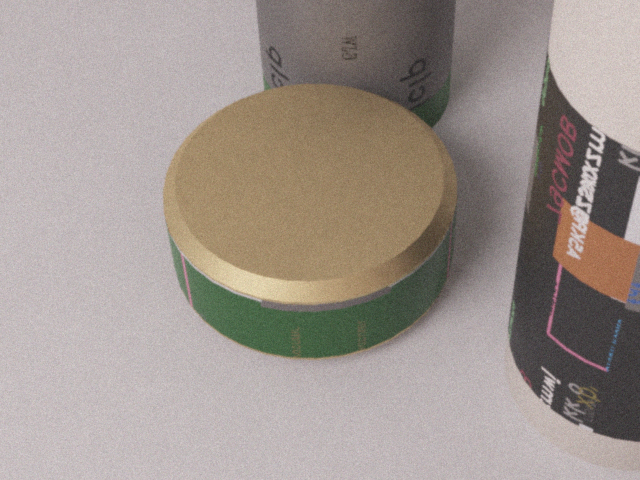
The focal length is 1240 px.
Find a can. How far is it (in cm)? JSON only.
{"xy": [311, 220], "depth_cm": 34.3}
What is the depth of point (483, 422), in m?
0.340
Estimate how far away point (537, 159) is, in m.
0.281
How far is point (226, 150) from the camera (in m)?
0.361
